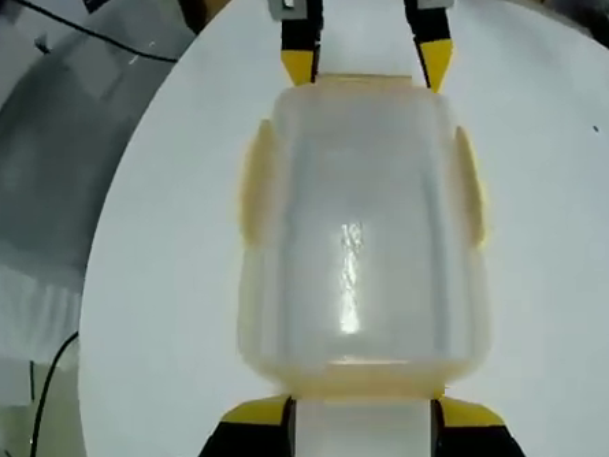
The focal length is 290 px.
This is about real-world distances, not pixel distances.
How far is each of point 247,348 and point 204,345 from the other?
3.4 centimetres

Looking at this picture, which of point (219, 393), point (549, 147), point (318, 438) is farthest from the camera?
point (549, 147)

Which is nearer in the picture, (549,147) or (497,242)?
(497,242)

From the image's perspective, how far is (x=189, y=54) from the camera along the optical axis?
372 mm

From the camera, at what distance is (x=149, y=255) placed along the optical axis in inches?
8.86

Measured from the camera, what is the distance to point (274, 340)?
0.18 metres

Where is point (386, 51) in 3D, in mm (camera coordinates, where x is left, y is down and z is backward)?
(-88, -223, -300)

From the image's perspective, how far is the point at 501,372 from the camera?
144mm

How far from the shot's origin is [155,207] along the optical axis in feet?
0.80

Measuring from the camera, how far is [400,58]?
0.954ft

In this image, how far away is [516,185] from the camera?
20.1cm

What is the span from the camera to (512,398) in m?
0.13

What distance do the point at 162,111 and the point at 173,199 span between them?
0.15m

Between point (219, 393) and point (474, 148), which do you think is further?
point (474, 148)

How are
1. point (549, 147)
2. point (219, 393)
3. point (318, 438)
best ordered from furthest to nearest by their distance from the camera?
1. point (549, 147)
2. point (219, 393)
3. point (318, 438)

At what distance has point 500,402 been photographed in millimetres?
135

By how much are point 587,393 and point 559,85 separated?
40.8cm

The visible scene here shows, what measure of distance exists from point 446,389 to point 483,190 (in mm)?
158

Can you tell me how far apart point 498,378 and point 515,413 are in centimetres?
3.3

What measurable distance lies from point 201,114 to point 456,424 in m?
0.33

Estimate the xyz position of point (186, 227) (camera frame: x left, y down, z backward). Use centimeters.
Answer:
(9.9, -0.3, -22.9)

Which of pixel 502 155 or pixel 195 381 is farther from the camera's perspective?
pixel 502 155

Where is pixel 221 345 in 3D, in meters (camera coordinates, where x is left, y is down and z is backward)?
(0.061, 0.078, -0.185)
